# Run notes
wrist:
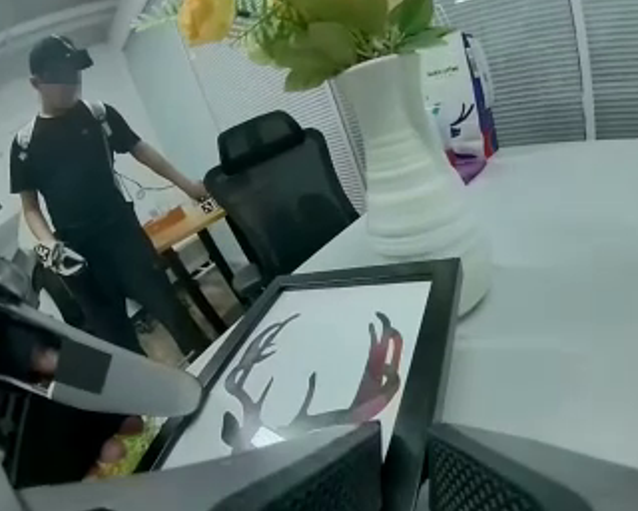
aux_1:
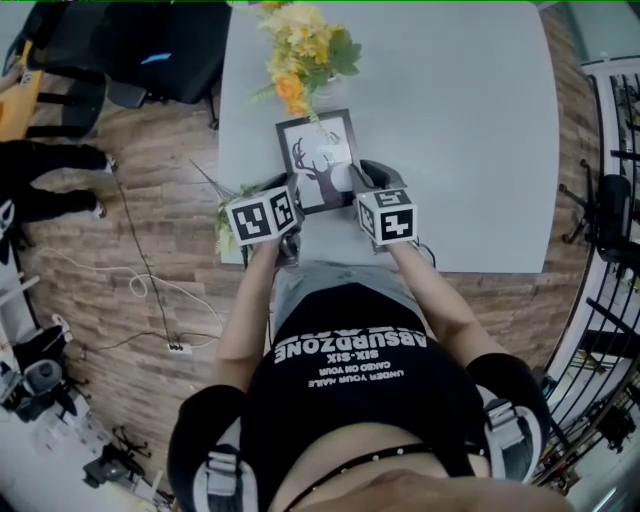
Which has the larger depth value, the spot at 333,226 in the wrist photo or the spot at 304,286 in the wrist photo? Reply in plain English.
Farther: the spot at 333,226 in the wrist photo
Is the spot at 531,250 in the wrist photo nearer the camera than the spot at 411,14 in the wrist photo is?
nope
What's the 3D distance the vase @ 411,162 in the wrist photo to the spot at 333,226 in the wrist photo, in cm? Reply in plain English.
104.4 cm or so.
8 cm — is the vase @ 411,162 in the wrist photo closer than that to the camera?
nope
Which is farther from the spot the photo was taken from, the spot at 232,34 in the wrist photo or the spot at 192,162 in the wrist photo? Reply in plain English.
the spot at 192,162 in the wrist photo
